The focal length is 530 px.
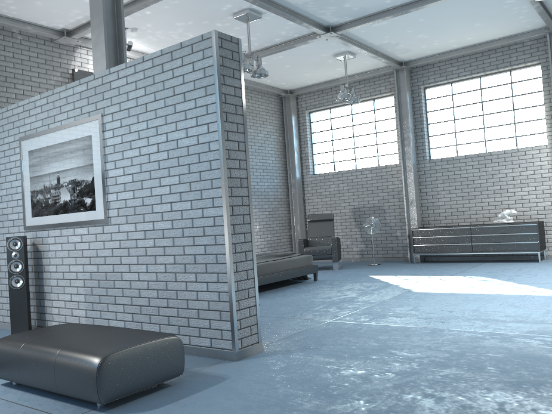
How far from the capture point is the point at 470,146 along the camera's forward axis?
10216mm

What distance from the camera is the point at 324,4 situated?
24.3 feet

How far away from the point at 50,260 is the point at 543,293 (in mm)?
5352

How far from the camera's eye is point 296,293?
7250mm

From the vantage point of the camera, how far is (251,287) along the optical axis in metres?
4.15

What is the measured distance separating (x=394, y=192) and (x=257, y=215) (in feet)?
9.63

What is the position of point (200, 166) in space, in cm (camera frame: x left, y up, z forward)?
(59, 31, 413)

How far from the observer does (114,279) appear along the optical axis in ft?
15.8

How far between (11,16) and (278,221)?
6.71 metres

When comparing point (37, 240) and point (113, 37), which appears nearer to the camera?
point (113, 37)

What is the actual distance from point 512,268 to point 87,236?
6465 millimetres

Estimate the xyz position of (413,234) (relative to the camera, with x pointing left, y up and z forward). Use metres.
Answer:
(-2.65, -0.54, 10.20)

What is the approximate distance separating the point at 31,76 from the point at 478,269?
7.38m

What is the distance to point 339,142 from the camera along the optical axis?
11965mm

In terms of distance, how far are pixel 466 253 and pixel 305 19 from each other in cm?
503

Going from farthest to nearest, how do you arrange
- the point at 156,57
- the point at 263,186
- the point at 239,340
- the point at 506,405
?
the point at 263,186, the point at 156,57, the point at 239,340, the point at 506,405

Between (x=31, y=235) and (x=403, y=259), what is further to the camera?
(x=403, y=259)

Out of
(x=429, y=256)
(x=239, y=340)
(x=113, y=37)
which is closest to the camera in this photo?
(x=239, y=340)

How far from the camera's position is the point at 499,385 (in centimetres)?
302

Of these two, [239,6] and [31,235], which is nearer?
[31,235]

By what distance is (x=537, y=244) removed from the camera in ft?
29.2

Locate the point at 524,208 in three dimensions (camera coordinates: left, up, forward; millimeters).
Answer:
(-4471, -27, 9466)

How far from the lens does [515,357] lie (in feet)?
11.6
